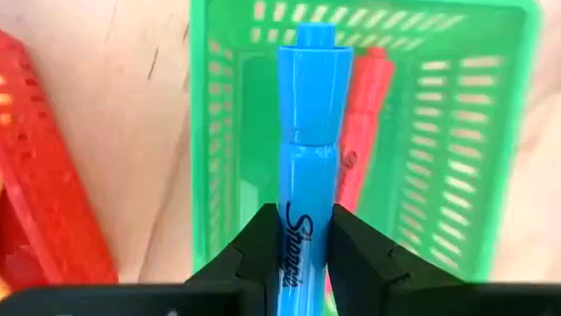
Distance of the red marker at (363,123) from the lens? 0.148 meters
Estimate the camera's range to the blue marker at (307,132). 0.083 meters
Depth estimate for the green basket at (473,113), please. 0.129 meters
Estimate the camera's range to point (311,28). 0.077 meters
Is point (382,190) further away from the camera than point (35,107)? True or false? true
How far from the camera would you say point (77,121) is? 0.154 meters
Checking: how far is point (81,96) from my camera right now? 0.152 meters
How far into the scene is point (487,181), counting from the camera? 0.124 meters
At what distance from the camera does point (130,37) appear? 0.150 meters
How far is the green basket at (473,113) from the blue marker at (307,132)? 0.084 meters
